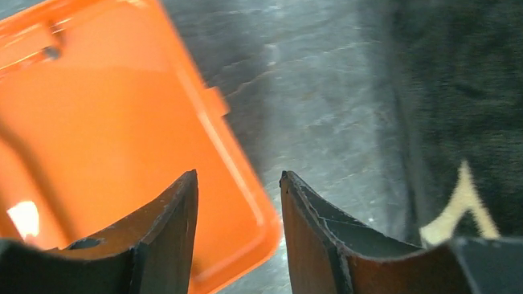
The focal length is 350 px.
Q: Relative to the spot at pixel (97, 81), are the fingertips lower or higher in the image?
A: lower
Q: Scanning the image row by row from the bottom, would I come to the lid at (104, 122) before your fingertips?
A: no
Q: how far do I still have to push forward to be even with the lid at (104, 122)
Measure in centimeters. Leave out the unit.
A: 7.9
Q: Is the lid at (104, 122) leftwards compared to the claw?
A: yes
